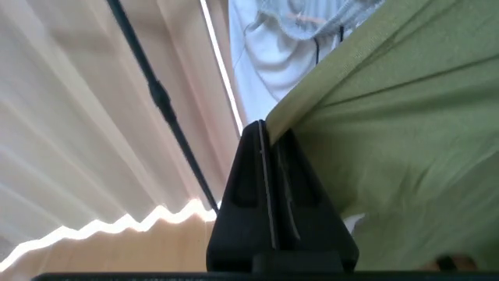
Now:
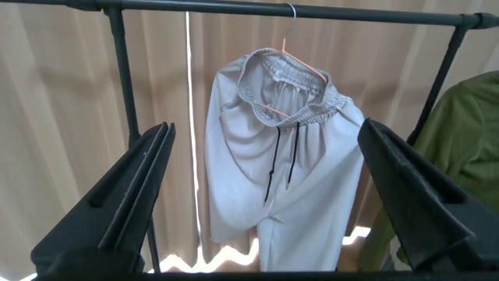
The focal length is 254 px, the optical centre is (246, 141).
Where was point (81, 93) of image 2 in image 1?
[99, 50]
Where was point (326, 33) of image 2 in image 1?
out of view
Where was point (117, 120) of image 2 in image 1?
[142, 72]
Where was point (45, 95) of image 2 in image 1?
[69, 60]
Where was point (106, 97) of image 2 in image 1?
[124, 49]
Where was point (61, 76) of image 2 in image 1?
[74, 35]
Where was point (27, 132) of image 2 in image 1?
[69, 100]
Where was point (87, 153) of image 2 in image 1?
[127, 111]
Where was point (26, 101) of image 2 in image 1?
[56, 70]
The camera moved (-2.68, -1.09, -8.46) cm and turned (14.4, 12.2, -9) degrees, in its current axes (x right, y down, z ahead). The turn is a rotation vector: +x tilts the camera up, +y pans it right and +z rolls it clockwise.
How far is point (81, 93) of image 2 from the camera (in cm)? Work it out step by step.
Same point in image 1: (99, 50)
Lens distortion: small
With the camera's turn undone = (99, 50) rotated by (-14.4, -12.2, 9) degrees = (44, 82)
Shift in x = 44 - 81 = -37 px
Pixels from centre = 44 - 246 = -202 px
Depth = (focal length · move right - pixels from centre · move ahead) / shift = (254 · (-2.68) - (-202) · (-8.46)) / (-37) = (-680.72 - 1708.92) / (-37) = -2389.64 / (-37) = 64.6 cm
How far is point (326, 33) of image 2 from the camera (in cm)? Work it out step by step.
Same point in image 1: out of view, so can't triangulate
Depth by eye ≈ 67.5 cm
